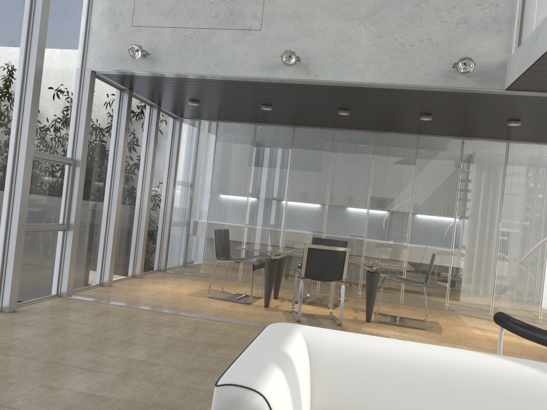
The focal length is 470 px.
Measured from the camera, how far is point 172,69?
5.37 meters

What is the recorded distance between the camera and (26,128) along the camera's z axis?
4658 millimetres

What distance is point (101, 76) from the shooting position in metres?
5.89

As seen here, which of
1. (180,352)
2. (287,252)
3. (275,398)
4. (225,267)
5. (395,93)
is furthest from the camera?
(225,267)

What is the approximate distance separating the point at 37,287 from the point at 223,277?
11.0 ft

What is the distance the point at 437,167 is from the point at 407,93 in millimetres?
2569

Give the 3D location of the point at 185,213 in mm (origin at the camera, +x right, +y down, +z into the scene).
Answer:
(-1522, 153, 8203)

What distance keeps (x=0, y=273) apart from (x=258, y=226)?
4.12 m

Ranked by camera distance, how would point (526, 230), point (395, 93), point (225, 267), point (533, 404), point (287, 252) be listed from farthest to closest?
point (225, 267)
point (526, 230)
point (287, 252)
point (395, 93)
point (533, 404)

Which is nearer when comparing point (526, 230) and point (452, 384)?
point (452, 384)

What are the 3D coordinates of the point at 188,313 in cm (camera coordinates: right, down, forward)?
(-96, 123, 534)

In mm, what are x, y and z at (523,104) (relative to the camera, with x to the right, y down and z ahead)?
(2723, -1090, 5154)

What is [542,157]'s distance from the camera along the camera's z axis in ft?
23.4

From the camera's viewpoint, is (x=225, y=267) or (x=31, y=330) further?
(x=225, y=267)

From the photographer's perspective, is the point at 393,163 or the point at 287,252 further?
the point at 393,163

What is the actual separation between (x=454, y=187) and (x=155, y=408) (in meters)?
5.88

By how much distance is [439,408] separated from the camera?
6.76ft

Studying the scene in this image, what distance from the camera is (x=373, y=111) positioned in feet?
20.4

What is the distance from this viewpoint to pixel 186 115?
25.9 ft

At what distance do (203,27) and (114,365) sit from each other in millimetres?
3676

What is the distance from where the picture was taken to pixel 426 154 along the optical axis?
748 cm

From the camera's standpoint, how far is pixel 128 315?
501 centimetres

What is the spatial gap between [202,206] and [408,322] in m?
3.88
